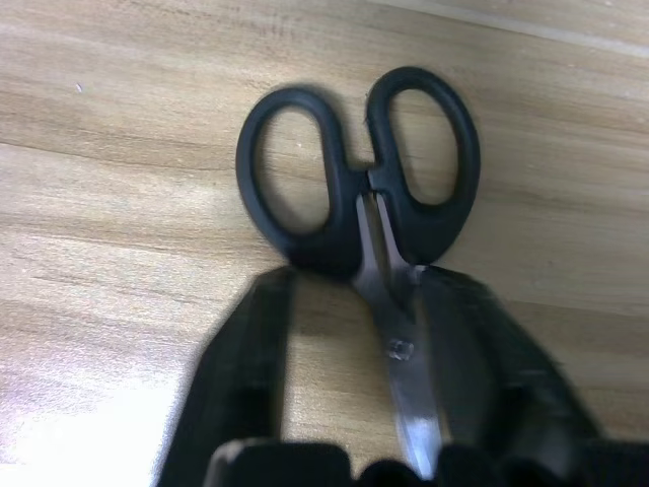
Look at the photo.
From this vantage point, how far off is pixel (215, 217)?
11.0 cm.

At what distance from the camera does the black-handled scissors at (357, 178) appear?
10.9 cm.

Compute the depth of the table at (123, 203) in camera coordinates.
10.8 cm.

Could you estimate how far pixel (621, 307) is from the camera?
12.5 cm.

